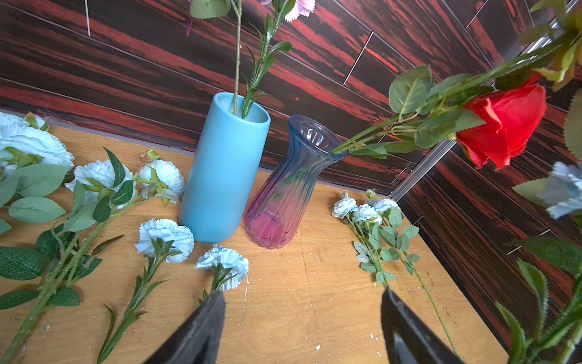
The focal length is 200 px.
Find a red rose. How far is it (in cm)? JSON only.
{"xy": [512, 111], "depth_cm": 15.9}
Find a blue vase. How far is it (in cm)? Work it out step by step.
Pixel: (231, 144)
Endpoints: (193, 161), (254, 178)
Span in the image = √((254 − 193)² + (178 − 161)²) = 63 px
Real span ≈ 8.2 cm
Depth = focal length × real span ÷ span in the image = 200 × 8.2 ÷ 63 = 26.0 cm
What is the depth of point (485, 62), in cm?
56.3
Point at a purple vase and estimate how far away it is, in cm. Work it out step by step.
Pixel: (273, 215)
Endpoints: (266, 247), (323, 125)
Span in the image = √((323 − 266)² + (247 − 125)²) = 135 px
Real span ≈ 22.6 cm
Depth = focal length × real span ÷ span in the image = 200 × 22.6 ÷ 135 = 33.5 cm
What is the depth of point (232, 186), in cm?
27.7
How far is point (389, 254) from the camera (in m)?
0.51
